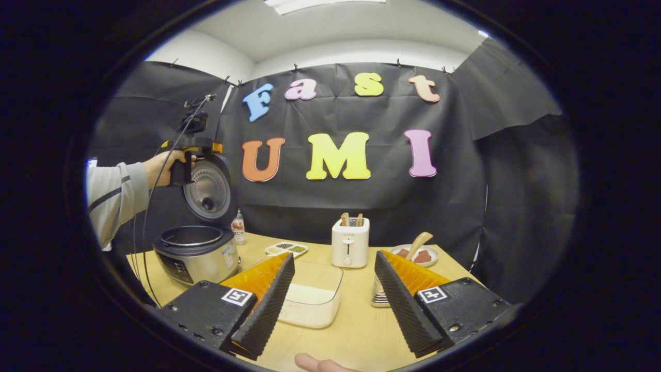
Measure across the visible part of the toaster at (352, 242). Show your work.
True size ≈ 11.8 cm
Edges: (331, 242), (368, 242)
Size in pixels = 368 - 331 = 37 px
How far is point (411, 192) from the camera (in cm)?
79.0
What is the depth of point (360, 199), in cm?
84.1
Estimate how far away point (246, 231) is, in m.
0.923
